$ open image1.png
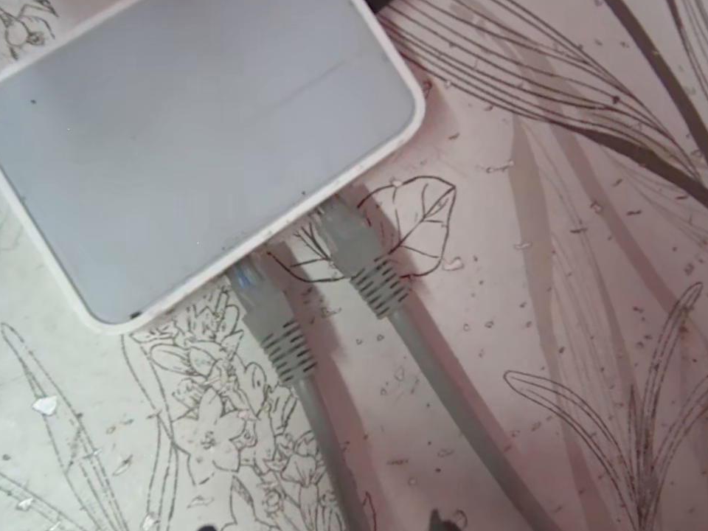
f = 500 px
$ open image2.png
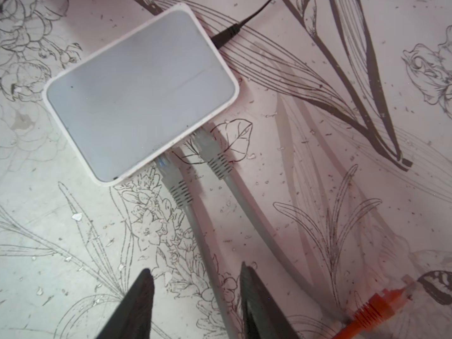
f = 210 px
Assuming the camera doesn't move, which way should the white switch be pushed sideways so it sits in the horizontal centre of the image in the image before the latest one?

right

